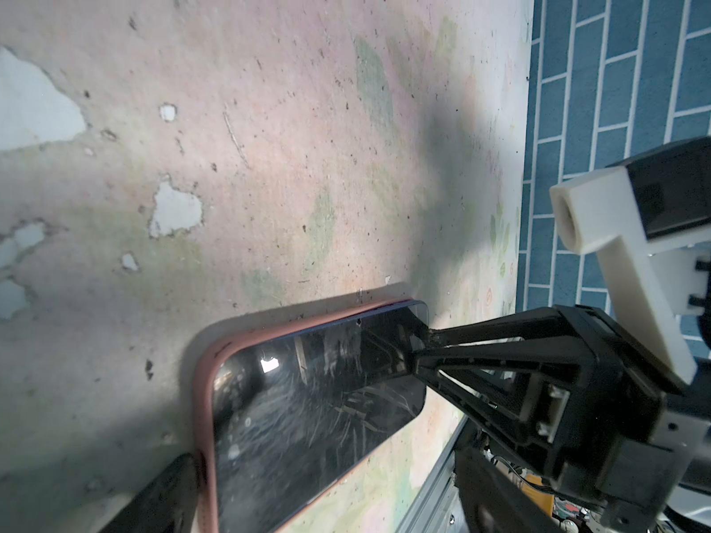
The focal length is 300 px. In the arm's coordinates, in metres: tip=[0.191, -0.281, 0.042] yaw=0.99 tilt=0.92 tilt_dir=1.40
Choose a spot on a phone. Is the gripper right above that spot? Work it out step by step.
Phone: pixel (309, 389)
Spot straight below the gripper: (268, 432)
Gap right in the image ~ 0.021 m
Gap up in the image ~ 0.008 m
Image right, in the arm's axes = (cos(yaw), sin(yaw)) = (cos(0.99), sin(0.99)) = (0.549, 0.836)
Image up, in the arm's axes = (-sin(yaw), cos(yaw)) = (-0.836, 0.549)
Move = gap right * image right + gap up * image up = 0.021 * (0.549, 0.836) + 0.008 * (-0.836, 0.549) = (0.005, 0.022) m
Target = tip + move = (0.191, -0.281) + (0.005, 0.022) = (0.196, -0.259) m
Length of the move = sqrt(0.005**2 + 0.022**2) = 0.023 m
Lined up (within 0.02 m)? 0.023 >= 0.02, so no
